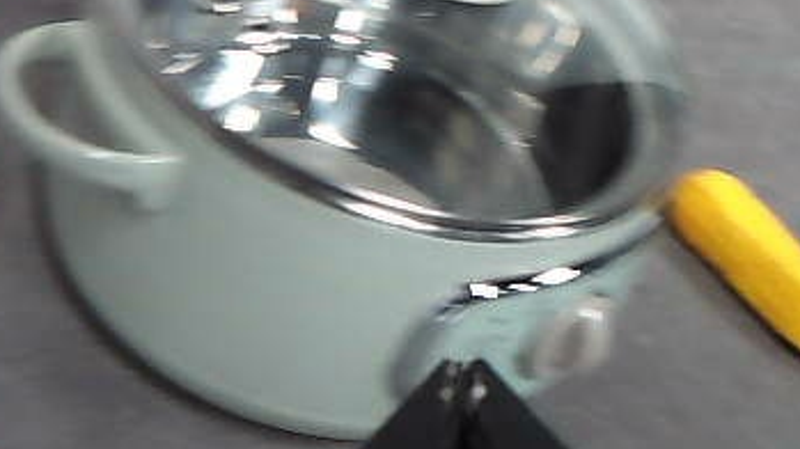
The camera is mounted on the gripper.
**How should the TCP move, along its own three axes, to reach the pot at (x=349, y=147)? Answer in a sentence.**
Move the gripper 5.7 centimetres to the left, 9.6 centimetres down and 38.7 centimetres forward.

